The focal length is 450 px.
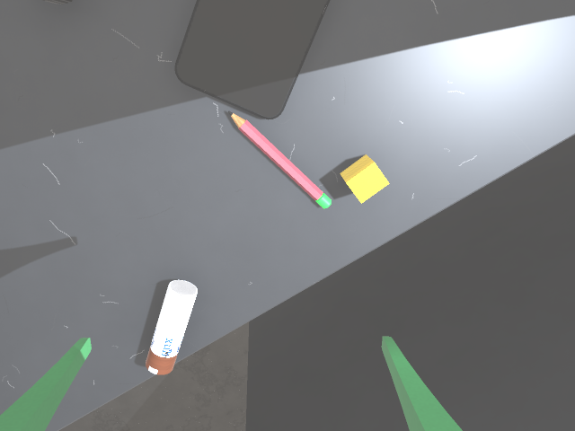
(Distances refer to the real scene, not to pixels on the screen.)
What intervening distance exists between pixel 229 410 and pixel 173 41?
1.35 m

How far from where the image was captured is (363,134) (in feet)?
0.99

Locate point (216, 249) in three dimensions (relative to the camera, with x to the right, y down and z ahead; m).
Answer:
(-0.051, 0.024, 0.325)

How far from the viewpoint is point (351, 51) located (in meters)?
0.28

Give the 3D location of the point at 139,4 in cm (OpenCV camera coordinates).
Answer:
(-8.8, -12.5, 26.8)

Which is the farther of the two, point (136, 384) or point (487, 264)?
point (487, 264)

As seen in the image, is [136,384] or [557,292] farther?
[557,292]

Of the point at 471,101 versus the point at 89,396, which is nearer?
the point at 471,101

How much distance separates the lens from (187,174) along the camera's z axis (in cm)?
30.5

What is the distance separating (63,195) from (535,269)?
65.8 centimetres

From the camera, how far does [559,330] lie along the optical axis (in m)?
0.58

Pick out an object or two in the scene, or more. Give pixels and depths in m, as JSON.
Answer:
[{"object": "pencil", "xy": [281, 161], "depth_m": 0.298}, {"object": "block", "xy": [364, 178], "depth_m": 0.289}, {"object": "battery", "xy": [171, 327], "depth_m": 0.320}]

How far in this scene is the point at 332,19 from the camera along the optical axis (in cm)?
27.8

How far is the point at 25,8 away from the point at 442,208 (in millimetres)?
296

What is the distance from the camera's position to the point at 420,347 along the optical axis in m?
0.68

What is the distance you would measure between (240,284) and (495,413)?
0.39 meters

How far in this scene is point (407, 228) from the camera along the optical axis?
0.33 metres

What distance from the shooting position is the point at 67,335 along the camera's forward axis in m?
0.34
